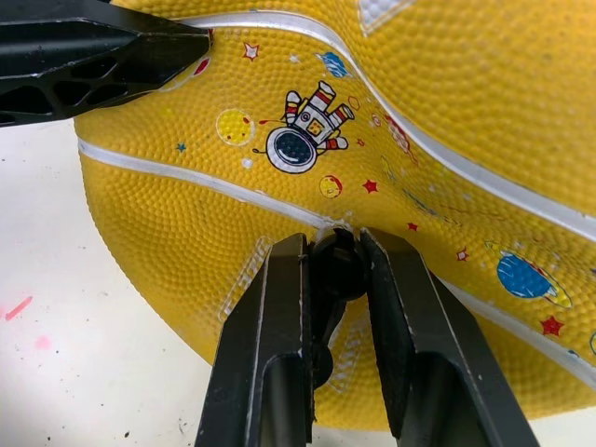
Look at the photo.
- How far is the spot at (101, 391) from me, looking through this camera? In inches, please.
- 6.6 inches from the camera.
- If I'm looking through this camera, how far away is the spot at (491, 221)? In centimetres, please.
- Around 7.4 centimetres.
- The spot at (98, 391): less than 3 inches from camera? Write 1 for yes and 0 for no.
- 0
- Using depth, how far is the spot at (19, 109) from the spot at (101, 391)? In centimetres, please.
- Best guess: 13.2 centimetres.
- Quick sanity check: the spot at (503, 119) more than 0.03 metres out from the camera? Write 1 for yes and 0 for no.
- 1
